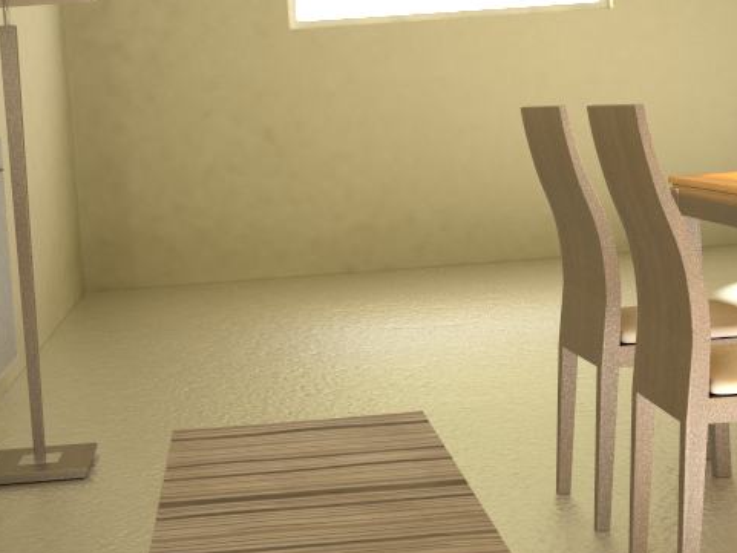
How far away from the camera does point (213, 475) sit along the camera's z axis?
4.00 m

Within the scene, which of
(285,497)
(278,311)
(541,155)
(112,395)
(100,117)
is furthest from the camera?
(100,117)

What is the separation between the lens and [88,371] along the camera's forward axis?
574 cm

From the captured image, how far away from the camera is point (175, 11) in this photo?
819 centimetres

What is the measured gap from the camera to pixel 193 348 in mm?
6148

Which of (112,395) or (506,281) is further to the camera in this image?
(506,281)

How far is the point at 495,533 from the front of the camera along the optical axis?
3.35 meters

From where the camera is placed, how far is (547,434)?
428cm

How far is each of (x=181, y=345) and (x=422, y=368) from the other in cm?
136

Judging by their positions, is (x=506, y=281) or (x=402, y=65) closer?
(x=506, y=281)

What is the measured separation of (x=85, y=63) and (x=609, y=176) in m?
5.78

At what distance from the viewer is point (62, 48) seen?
7885 millimetres

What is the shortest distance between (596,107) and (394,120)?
219 inches

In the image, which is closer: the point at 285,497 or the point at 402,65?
the point at 285,497

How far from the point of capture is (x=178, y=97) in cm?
825

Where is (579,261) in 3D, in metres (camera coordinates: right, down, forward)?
(0.53, -0.04, 3.44)

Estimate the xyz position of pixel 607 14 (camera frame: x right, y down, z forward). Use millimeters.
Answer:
(1488, -1633, 8458)

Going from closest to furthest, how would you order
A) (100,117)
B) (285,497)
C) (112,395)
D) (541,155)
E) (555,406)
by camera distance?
(541,155)
(285,497)
(555,406)
(112,395)
(100,117)

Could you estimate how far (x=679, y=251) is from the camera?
2667 millimetres

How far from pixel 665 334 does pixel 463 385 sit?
2.24 m

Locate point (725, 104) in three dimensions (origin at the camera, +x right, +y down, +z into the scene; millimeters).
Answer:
(2233, -1080, 8603)

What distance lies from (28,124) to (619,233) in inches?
155

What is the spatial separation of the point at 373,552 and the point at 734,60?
612 centimetres
